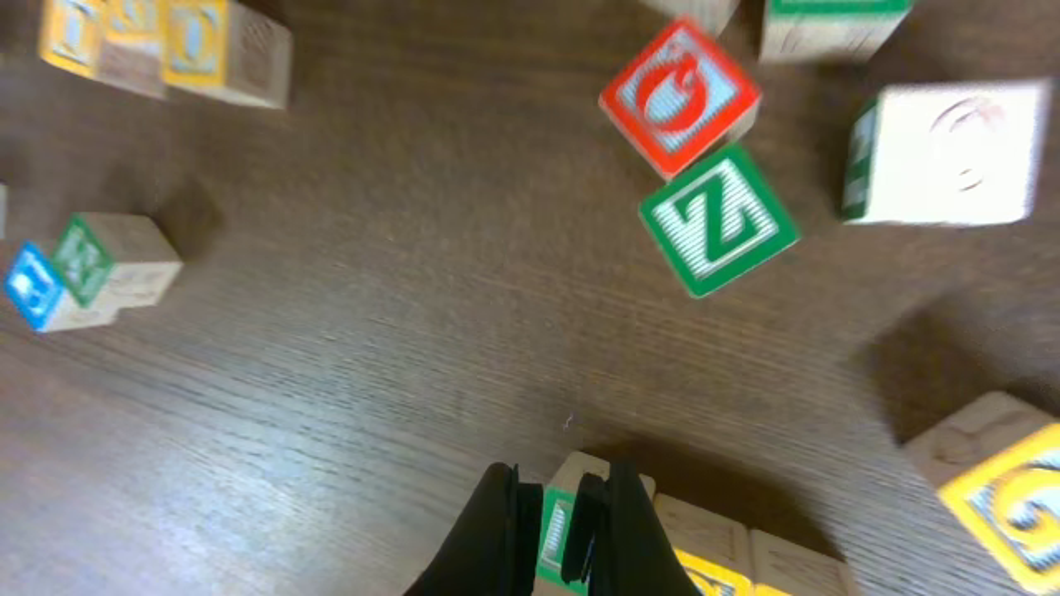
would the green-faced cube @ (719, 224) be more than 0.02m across yes
